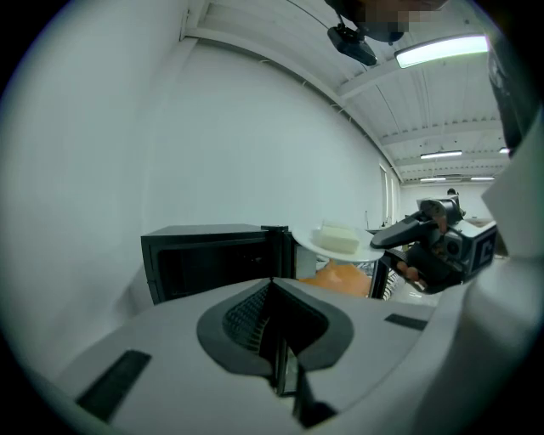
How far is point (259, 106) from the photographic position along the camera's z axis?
33.93 inches

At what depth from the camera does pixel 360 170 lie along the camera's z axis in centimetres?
177.1

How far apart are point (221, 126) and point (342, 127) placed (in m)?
1.748

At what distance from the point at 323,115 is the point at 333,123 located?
0.214 meters

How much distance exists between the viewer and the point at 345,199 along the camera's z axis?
4.867ft

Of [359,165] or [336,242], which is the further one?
[359,165]

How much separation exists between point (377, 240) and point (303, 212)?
95.0cm

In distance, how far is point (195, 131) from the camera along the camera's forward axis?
641 mm

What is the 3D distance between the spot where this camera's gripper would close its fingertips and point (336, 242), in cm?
9.4

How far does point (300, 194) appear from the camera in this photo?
1073mm

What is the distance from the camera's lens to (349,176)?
155.7 cm

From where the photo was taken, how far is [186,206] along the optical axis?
25.29 inches

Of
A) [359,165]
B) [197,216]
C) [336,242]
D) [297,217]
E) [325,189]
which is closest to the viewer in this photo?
[336,242]

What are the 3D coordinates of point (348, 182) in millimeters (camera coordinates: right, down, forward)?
(998, -459, 1523)

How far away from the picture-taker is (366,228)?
1902 mm

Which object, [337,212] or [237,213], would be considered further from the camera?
[337,212]

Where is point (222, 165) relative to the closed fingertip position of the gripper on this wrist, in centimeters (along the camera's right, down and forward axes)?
(-32.2, -37.8, 63.1)

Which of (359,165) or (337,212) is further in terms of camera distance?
(359,165)

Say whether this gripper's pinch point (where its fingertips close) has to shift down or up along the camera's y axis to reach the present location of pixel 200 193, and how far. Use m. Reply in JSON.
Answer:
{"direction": "up", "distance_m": 0.191}

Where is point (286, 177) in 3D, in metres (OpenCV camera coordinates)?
(0.108, -0.311, 0.992)

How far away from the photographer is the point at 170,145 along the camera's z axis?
573 millimetres

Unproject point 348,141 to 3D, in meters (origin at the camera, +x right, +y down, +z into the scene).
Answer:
(1.145, -1.134, 1.595)

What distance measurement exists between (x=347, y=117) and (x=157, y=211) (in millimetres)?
2638

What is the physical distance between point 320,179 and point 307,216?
0.421m

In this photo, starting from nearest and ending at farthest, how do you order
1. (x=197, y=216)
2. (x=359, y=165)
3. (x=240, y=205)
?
(x=197, y=216) → (x=240, y=205) → (x=359, y=165)

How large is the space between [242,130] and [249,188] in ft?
1.407

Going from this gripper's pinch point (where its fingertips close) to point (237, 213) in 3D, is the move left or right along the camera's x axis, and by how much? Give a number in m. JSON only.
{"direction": "left", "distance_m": 0.230}
